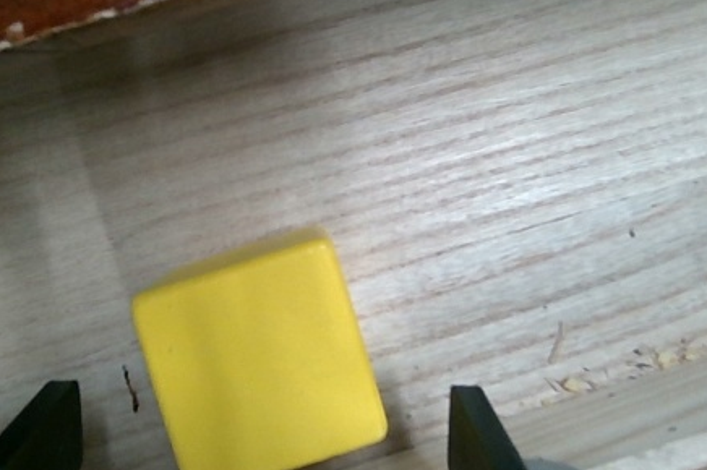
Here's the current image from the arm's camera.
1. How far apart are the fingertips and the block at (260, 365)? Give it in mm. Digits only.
25
